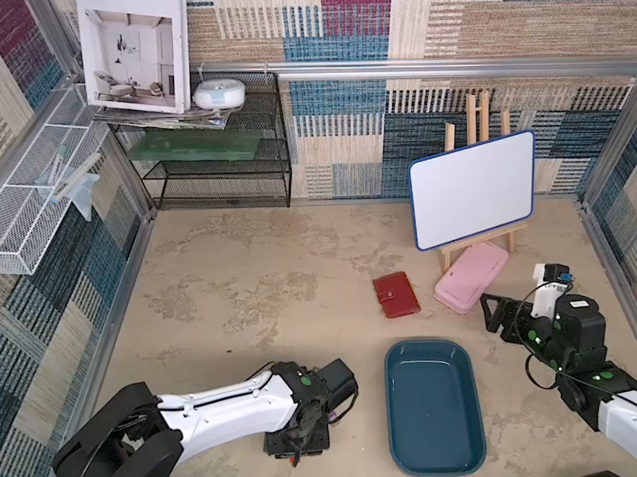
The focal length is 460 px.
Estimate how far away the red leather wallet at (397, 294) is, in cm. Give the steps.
Opposite edges: (388, 274), (406, 315)
True span ≈ 10.4 cm
Apparent span = √((406 - 388)² + (315 - 274)²) = 45 px
Depth = focal length × true span / apparent span = 460 × 10.4 / 45 = 106.3 cm
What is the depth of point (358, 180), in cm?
122.7
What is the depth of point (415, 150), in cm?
116.0
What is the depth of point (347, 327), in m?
0.988
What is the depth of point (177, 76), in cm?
82.9
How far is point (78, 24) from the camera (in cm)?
79.2
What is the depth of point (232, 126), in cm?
86.9
